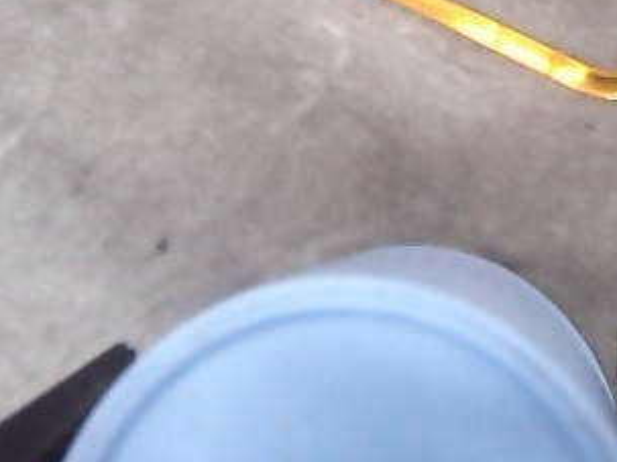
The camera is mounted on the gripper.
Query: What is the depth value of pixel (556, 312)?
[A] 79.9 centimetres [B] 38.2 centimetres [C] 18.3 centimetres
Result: C
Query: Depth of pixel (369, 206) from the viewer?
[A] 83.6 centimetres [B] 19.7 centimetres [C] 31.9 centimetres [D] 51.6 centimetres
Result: B
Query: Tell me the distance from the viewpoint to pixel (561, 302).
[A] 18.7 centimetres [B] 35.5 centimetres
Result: A
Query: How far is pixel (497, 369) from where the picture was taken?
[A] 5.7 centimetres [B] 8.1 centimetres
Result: B
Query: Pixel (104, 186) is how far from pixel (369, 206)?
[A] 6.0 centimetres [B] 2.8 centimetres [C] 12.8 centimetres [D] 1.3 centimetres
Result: A
